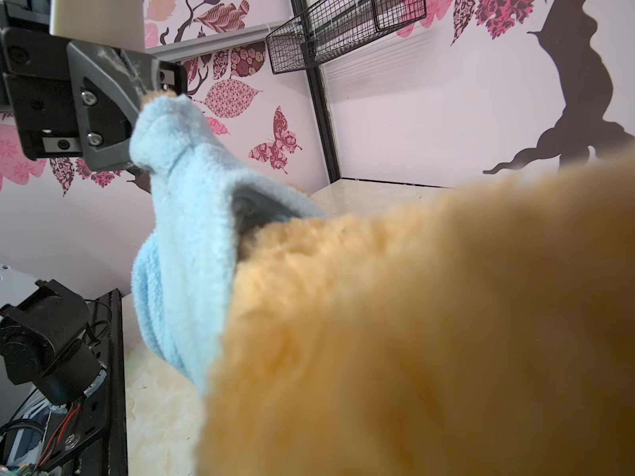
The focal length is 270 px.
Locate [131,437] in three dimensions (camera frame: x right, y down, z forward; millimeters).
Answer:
(-213, 214, 296)

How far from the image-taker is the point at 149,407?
1.060ft

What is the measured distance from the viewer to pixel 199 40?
596 mm

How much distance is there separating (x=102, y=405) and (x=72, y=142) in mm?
331

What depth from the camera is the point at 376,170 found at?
2.692ft

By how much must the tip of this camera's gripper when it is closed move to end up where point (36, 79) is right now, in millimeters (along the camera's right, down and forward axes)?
(-142, -127, 31)

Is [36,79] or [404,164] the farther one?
[404,164]

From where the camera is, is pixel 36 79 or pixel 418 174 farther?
pixel 418 174

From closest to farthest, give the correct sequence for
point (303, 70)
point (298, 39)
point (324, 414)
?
1. point (324, 414)
2. point (298, 39)
3. point (303, 70)

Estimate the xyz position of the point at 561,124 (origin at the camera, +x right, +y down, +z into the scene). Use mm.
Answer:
(417, -185, 497)

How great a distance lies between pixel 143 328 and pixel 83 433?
32.7 cm

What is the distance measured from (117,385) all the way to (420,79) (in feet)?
2.610

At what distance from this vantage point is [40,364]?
284 mm

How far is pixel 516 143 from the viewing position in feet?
1.811

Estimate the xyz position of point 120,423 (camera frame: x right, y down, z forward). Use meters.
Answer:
(-0.241, 0.212, 0.314)

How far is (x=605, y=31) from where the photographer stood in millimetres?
423

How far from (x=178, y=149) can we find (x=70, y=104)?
12.2cm

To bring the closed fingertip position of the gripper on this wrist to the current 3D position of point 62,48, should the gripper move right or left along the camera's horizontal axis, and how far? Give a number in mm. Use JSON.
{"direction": "left", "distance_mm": 126}

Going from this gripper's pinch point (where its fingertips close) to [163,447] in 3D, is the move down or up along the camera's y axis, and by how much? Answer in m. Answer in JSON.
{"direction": "down", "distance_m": 0.163}

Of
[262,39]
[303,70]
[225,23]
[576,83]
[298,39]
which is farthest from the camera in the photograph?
[303,70]

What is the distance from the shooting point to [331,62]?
0.792 metres

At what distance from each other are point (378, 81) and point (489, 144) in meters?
0.305

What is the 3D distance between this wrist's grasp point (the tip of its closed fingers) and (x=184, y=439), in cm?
27.6

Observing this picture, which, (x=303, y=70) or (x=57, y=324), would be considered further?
(x=303, y=70)

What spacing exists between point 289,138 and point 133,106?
756 mm

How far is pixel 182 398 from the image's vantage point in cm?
32.5

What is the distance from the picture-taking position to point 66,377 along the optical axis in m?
0.317
